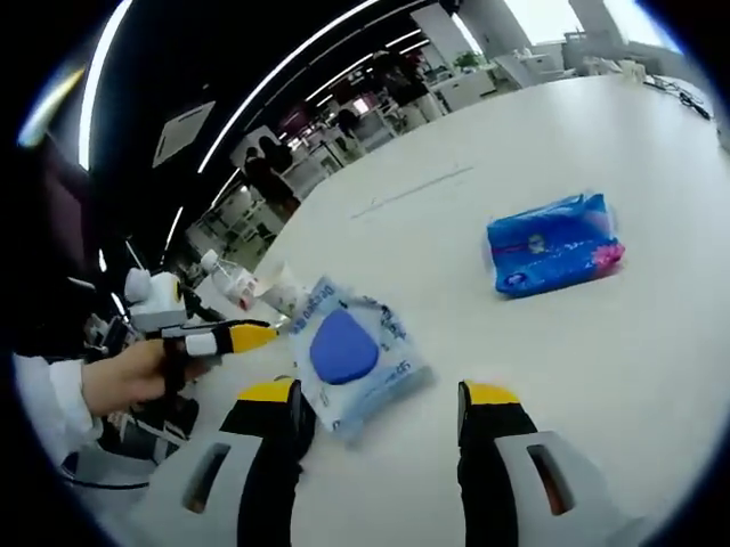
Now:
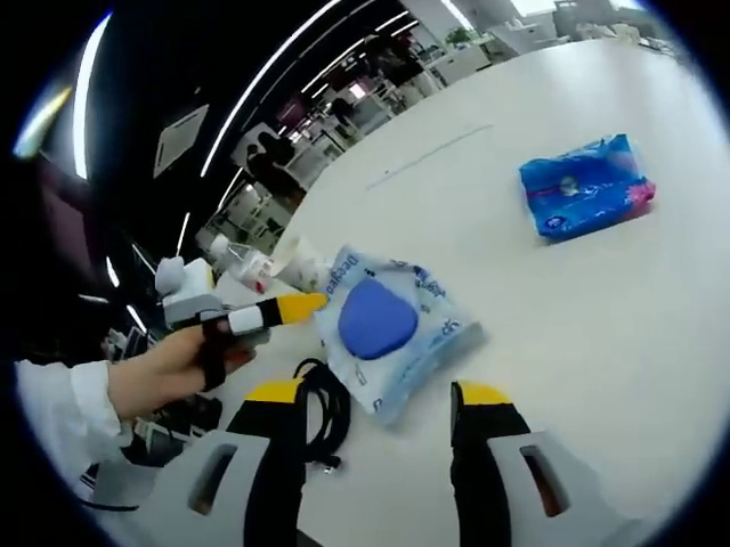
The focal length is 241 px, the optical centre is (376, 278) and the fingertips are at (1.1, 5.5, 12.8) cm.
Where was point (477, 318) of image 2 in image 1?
[427, 362]
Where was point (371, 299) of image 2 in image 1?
[341, 329]
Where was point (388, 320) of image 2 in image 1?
[353, 351]
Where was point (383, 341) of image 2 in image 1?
[347, 370]
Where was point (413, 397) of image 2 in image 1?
[369, 422]
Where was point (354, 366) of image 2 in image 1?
[320, 388]
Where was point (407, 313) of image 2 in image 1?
[370, 348]
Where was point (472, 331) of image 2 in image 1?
[423, 372]
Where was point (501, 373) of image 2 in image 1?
[443, 412]
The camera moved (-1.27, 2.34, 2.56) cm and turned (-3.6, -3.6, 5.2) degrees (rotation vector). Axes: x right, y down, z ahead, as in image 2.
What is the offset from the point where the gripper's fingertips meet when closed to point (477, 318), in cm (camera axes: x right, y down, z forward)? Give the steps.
Match in image 1: (427, 362)
Lens distortion: too large to triangulate
Depth: about 17.0 cm
Right of the camera: about 7.7 cm
Down from the camera: about 3.1 cm
Offset = (right, down, depth) - fingertips = (7.7, 3.1, 17.0) - (1.1, 5.5, 12.8) = (6.6, -2.4, 4.2) cm
If I closed now, would that point be between the fingertips? no
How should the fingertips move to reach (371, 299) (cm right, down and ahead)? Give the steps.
Match in image 1: (341, 329)
Lens distortion: too large to triangulate
Depth: about 25.3 cm
Right of the camera = (x - centre x) * depth / focal length = (371 - 376) * 25.3 / 241 = -0.5 cm
Down from the camera = (y - centre y) * depth / focal length = (299 - 278) * 25.3 / 241 = 2.2 cm
Offset = (right, down, depth) - fingertips = (-0.5, 2.2, 25.3) - (1.1, 5.5, 12.8) = (-1.6, -3.3, 12.5) cm
If I closed now, would that point be between the fingertips? no
